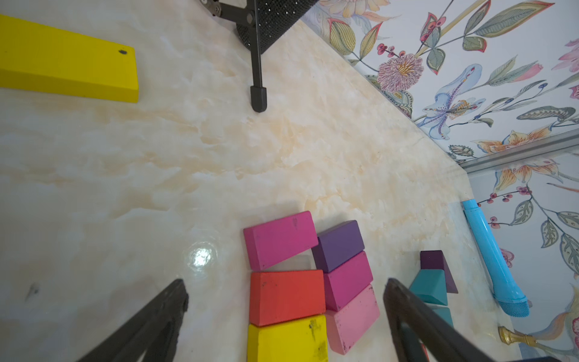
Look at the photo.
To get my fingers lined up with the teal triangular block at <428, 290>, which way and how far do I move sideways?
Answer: 17.3 centimeters to the right
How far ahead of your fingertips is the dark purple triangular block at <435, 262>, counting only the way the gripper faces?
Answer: about 14.1 centimeters
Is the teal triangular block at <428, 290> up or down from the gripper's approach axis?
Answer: down
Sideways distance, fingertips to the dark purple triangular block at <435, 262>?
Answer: 21.0 centimeters to the right
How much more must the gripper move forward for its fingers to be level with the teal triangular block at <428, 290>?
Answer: about 9.9 centimeters
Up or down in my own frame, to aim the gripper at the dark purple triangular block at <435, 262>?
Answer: down
